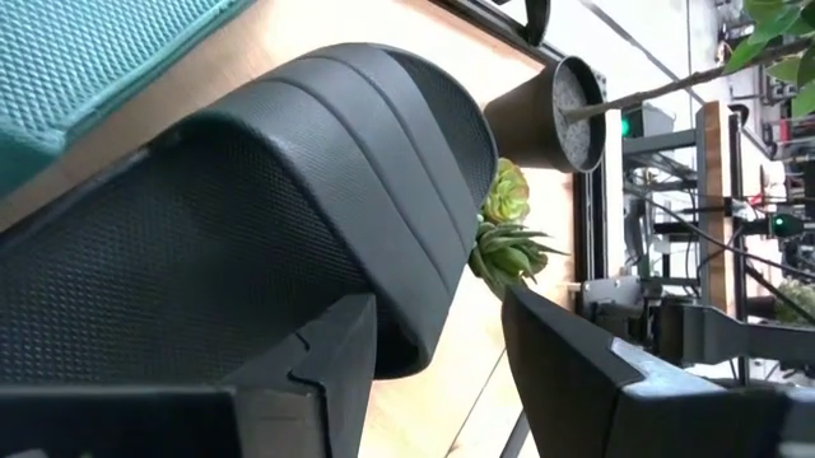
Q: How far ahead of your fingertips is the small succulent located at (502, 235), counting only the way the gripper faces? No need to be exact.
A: about 9 inches
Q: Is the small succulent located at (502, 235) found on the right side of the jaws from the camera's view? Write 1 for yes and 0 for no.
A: 1
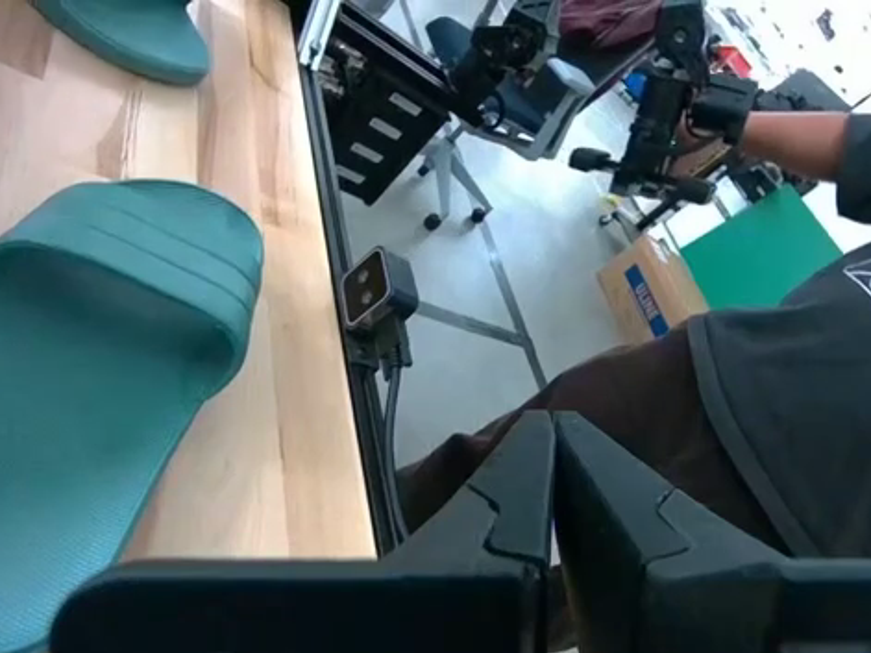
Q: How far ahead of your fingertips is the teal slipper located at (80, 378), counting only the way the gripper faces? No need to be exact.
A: about 5 inches
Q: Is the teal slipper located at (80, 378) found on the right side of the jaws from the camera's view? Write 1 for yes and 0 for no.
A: 0
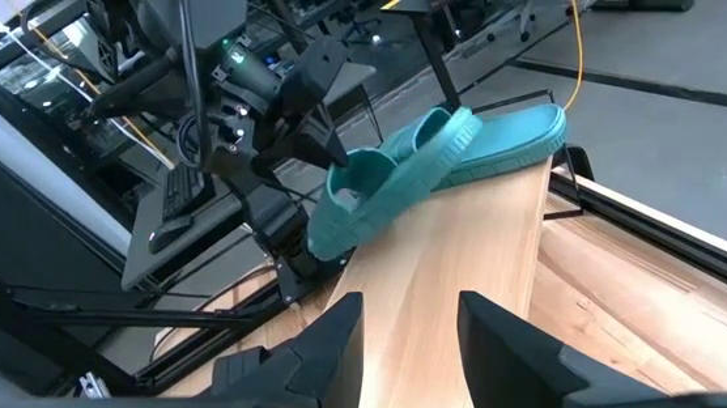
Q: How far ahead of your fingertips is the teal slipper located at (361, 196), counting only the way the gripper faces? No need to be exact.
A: about 14 inches
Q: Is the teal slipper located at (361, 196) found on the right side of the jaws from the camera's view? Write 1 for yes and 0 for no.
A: 0
